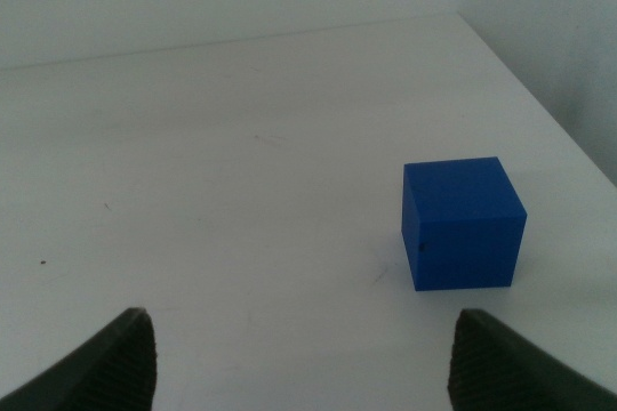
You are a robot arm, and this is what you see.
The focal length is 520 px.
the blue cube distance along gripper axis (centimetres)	13.3
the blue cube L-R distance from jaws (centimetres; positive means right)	8.3
